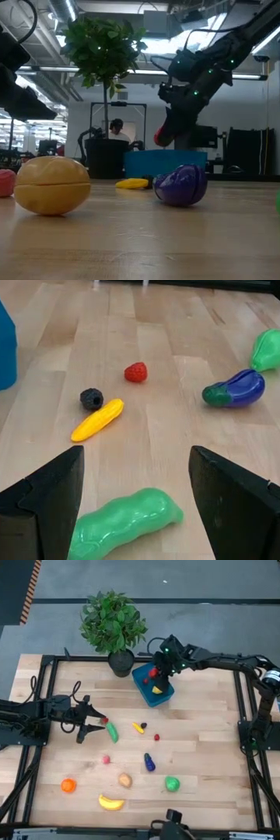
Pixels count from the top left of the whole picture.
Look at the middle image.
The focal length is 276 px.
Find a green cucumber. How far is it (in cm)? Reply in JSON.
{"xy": [125, 520], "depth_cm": 17.5}
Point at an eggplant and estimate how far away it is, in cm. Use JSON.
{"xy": [234, 390], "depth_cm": 28.9}
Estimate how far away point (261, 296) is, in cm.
60.1
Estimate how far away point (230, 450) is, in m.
0.260
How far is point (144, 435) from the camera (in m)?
0.267
